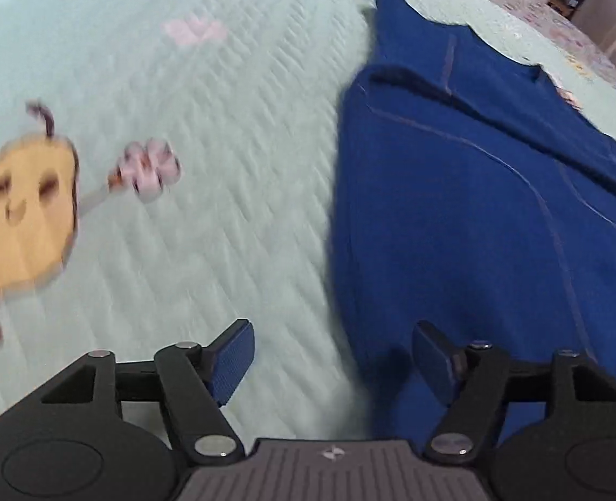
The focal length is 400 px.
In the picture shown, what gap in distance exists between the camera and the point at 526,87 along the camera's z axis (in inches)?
16.26

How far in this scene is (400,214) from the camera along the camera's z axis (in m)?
0.225

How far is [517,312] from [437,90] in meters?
0.208

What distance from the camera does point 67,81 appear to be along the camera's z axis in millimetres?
199

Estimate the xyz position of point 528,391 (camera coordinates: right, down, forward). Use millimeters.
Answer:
(55, 37, 87)

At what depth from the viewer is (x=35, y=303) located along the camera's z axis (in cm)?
13.2

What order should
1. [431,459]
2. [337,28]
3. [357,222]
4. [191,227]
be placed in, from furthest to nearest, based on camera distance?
[337,28], [357,222], [191,227], [431,459]

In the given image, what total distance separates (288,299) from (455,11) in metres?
0.613

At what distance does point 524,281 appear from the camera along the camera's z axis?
231 mm

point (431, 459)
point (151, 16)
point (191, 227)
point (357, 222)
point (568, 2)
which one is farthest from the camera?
point (568, 2)

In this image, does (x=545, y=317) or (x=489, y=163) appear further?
(x=489, y=163)

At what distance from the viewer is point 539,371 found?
0.087 meters

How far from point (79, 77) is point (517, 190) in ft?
1.076

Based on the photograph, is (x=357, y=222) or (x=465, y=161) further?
(x=465, y=161)

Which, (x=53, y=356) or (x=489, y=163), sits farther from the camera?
(x=489, y=163)

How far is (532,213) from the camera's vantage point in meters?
0.277

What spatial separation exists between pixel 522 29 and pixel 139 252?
910mm

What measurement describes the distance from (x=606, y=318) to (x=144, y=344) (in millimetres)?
306

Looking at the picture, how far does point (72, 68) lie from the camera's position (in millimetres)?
206

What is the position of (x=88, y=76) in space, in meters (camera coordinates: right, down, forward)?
(-0.139, -0.106, 0.207)

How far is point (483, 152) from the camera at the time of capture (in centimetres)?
30.1

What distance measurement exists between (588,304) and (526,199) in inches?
3.86

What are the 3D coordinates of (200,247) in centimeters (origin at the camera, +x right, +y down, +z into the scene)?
(-4.7, -0.1, 17.4)
